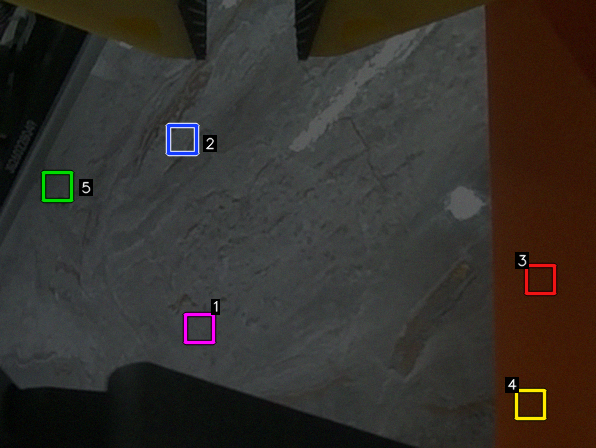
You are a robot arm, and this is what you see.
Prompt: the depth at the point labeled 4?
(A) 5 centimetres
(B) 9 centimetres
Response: (B) 9 centimetres

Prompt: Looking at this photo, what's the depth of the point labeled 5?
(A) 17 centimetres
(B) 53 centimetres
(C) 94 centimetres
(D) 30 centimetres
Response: (D) 30 centimetres

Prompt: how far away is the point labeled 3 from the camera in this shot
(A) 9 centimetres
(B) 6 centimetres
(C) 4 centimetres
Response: (A) 9 centimetres

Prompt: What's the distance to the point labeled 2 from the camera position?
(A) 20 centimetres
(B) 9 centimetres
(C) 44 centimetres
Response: (A) 20 centimetres

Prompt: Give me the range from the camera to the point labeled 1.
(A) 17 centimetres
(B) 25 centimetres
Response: (A) 17 centimetres

